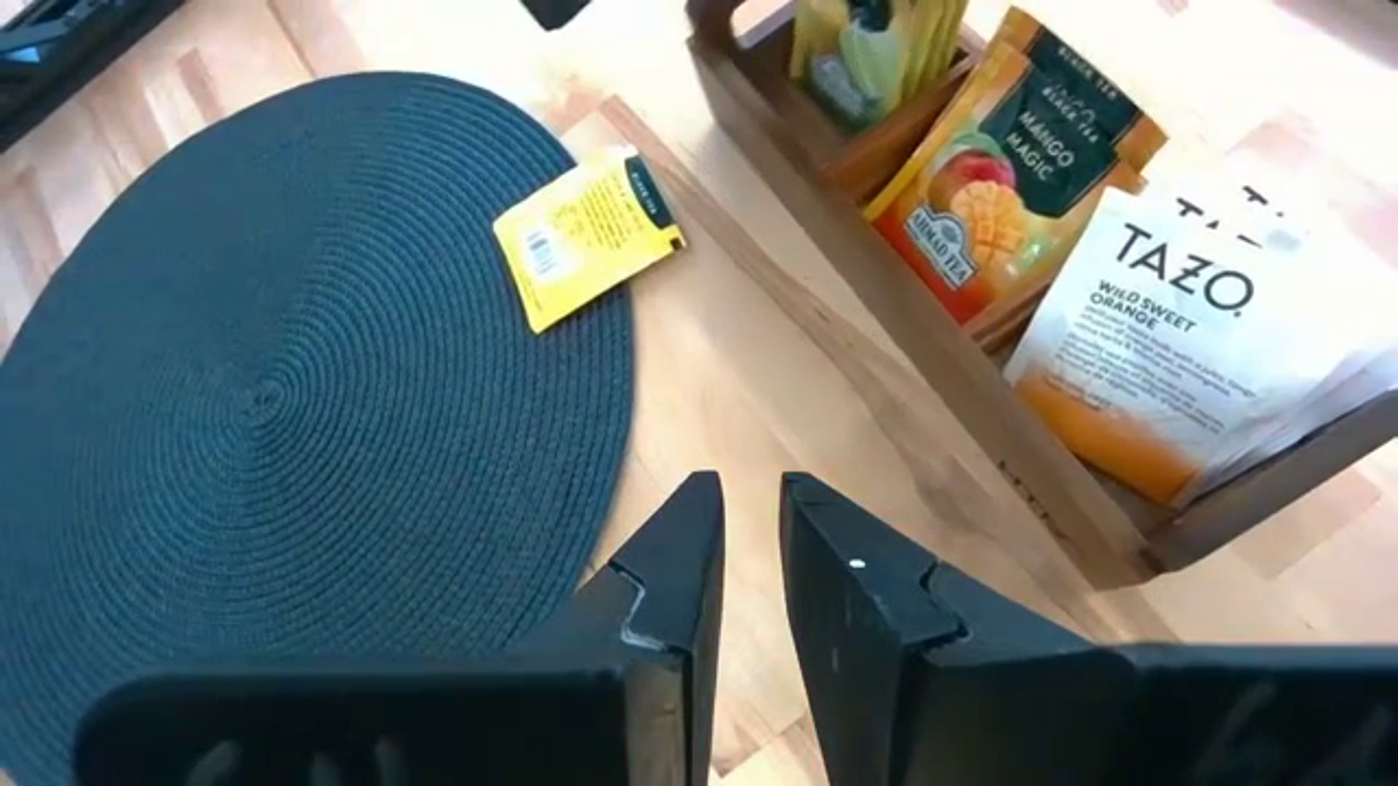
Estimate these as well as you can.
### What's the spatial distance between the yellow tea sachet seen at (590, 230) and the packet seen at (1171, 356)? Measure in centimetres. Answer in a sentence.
distance from the yellow tea sachet seen at (590, 230) to the packet seen at (1171, 356) is roughly 21.9 cm

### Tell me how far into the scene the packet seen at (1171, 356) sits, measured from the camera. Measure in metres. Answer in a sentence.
The packet seen at (1171, 356) sits 0.194 m from the camera.

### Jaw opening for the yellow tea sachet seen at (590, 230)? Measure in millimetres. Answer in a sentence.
A gripper closing on the yellow tea sachet seen at (590, 230) needs an opening of about 75 mm.

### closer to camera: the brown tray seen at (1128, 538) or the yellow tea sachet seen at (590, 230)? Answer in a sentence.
Of the two, the brown tray seen at (1128, 538) and the yellow tea sachet seen at (590, 230), the one nearest the camera is the brown tray.

